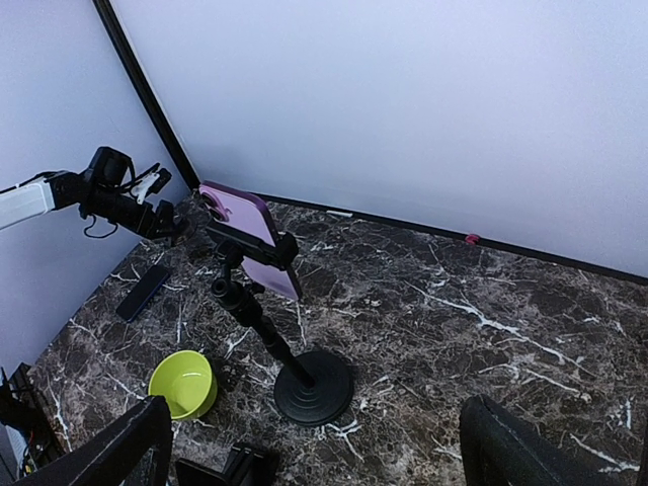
(1) how far is the hand from the black stand at <314, 385> at the finger tips
Roughly is fine.
Solution: I estimate 0.37 m.
